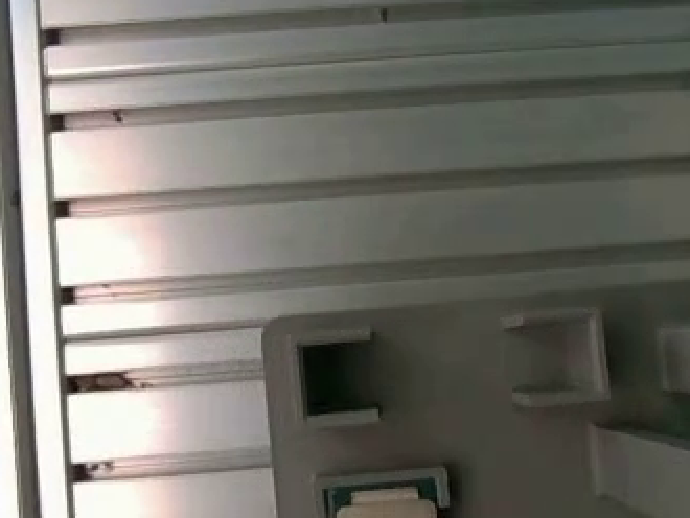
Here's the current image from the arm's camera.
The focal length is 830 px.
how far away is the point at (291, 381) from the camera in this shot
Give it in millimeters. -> 327 mm
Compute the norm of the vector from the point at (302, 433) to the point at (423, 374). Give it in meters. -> 0.059 m
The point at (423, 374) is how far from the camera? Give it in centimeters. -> 36.5 cm
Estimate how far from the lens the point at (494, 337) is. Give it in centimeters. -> 36.7 cm
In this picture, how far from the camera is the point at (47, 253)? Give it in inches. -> 14.8 in
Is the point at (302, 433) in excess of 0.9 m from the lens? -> No
